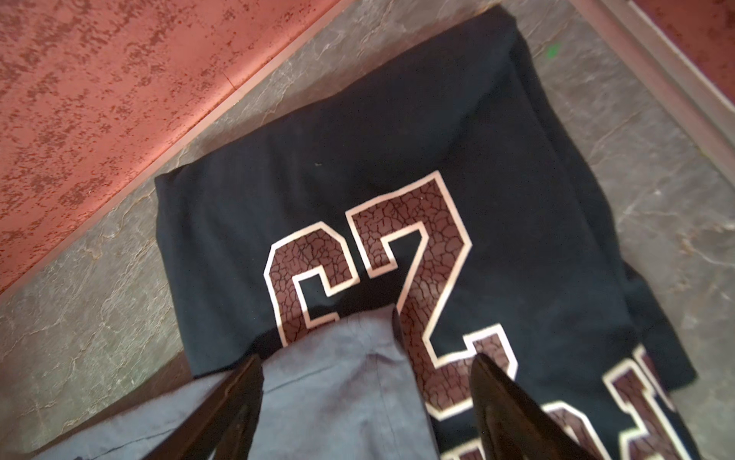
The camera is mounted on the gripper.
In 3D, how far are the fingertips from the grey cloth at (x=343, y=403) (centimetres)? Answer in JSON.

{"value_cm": 5.4}

